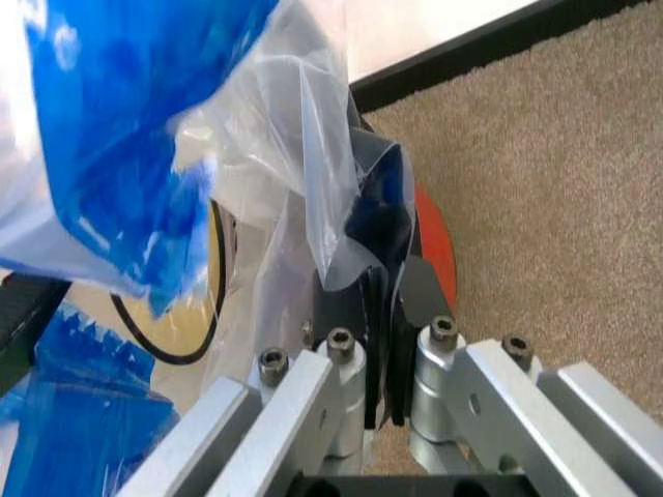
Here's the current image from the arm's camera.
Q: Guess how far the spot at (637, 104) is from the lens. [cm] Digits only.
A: 35.4
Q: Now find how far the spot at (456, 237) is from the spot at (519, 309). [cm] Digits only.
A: 9.4
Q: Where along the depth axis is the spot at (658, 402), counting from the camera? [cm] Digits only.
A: 29.7
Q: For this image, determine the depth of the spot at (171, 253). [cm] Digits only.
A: 11.3
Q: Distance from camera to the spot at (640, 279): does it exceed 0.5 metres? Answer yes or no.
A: no
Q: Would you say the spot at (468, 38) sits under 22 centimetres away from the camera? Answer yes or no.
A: no
